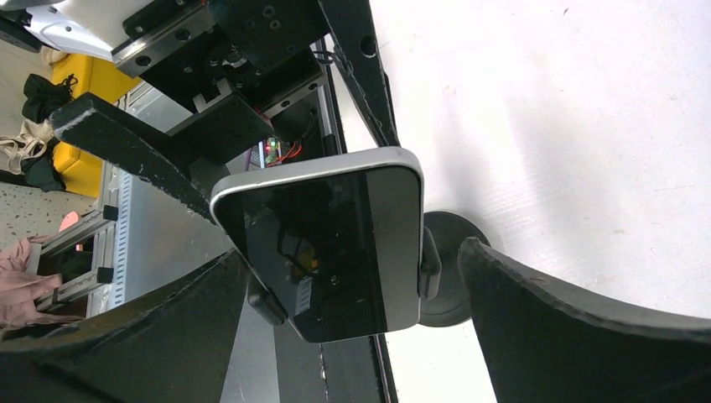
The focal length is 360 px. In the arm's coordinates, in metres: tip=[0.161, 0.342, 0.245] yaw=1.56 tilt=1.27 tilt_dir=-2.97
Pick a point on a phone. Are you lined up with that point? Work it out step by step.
Phone: pixel (319, 217)
Going straight down, the gripper lands at: (345, 245)
Error right in the image: about 0.007 m (measured parallel to the ground, though from here the point appears left of the landing spot)
Error up in the image: about 0.003 m
Image right, in the arm's axes = (cos(yaw), sin(yaw)) = (cos(1.56), sin(1.56)) = (0.011, 1.000)
Image up, in the arm's axes = (-sin(yaw), cos(yaw)) = (-1.000, 0.011)
Move = error right * image right + error up * image up = 0.007 * (0.011, 1.000) + 0.003 * (-1.000, 0.011) = (-0.003, 0.007) m
Goal = tip + move = (0.161, 0.342) + (-0.003, 0.007) = (0.158, 0.349) m
Distance to move = sqrt((-0.003)^2 + 0.007^2) = 0.008 m
Lined up (within 0.02 m)? 0.008 < 0.02, so yes
